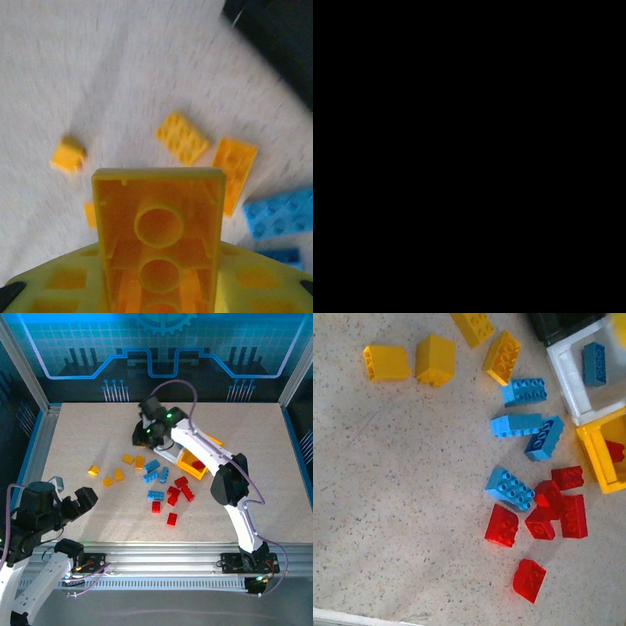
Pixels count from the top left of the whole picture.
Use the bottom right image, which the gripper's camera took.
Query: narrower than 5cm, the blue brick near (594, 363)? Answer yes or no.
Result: Yes.
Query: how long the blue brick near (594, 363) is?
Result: 6.9cm.
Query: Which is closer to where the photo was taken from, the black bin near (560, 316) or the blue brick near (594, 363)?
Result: The black bin.
